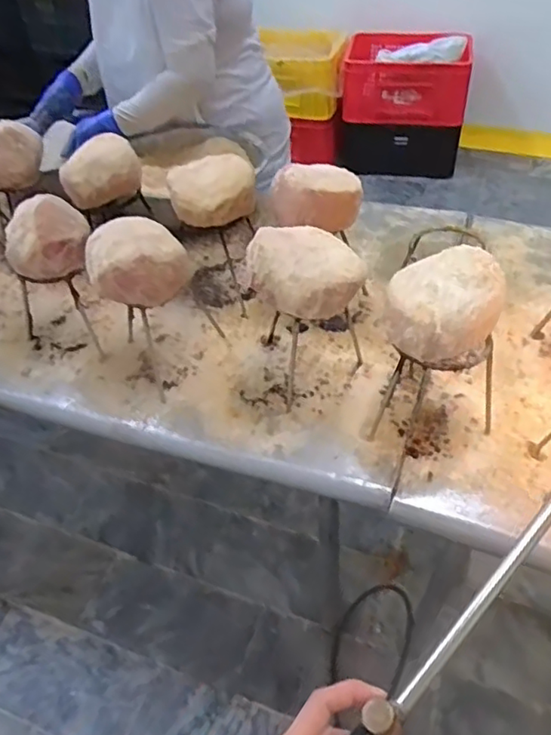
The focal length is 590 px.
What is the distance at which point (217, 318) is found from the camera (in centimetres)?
99.3

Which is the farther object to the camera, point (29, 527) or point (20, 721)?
point (29, 527)

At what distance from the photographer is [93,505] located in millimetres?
1695

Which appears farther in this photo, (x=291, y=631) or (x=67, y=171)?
(x=291, y=631)

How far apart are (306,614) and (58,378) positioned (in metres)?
0.80

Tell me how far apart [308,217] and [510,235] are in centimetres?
50.6

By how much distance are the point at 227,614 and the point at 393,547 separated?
0.44 m

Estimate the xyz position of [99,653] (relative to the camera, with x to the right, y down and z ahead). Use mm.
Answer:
(-416, 675, 1389)

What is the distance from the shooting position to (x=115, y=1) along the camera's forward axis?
1.24 meters

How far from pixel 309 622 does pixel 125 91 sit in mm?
1300

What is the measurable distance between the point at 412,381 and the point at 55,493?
1269mm

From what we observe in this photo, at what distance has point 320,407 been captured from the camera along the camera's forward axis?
2.756ft

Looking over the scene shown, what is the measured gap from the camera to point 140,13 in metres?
1.26

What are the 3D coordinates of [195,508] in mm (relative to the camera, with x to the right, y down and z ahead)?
(-218, 383, 1595)

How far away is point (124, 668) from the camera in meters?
1.35

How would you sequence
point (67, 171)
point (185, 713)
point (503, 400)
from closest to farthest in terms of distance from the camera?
point (503, 400) < point (67, 171) < point (185, 713)

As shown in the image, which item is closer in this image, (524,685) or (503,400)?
(503,400)

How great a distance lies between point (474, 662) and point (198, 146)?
134.1 cm

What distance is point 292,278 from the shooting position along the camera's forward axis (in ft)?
2.28

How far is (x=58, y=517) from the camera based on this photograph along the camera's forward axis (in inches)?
67.46

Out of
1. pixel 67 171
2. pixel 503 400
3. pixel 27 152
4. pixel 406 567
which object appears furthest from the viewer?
pixel 406 567

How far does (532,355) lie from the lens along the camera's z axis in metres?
0.89

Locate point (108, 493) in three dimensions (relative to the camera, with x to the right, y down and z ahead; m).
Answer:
(-0.481, 0.363, 1.693)
